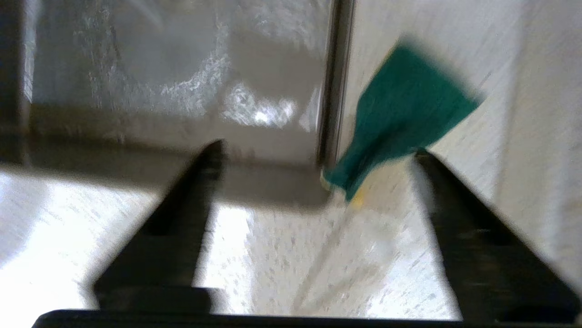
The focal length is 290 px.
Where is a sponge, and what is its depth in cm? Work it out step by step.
Pixel: (400, 114)
Edges: (345, 193), (442, 69)
Size in the image = √((442 − 345)² + (193 − 69)²) = 157 px
Real size ≈ 10.1 cm
Distance = focal length × real size / size in the image = 290 × 10.1 / 157 = 18.7 cm
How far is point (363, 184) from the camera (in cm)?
20.2
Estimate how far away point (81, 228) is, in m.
0.220
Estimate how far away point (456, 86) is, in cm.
18.5
